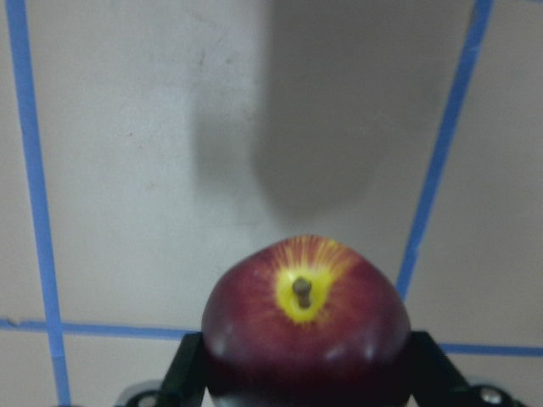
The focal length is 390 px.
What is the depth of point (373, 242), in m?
0.262
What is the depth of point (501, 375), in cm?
31.3
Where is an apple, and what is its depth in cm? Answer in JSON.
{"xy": [306, 328], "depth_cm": 12.7}
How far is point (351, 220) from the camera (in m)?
0.255
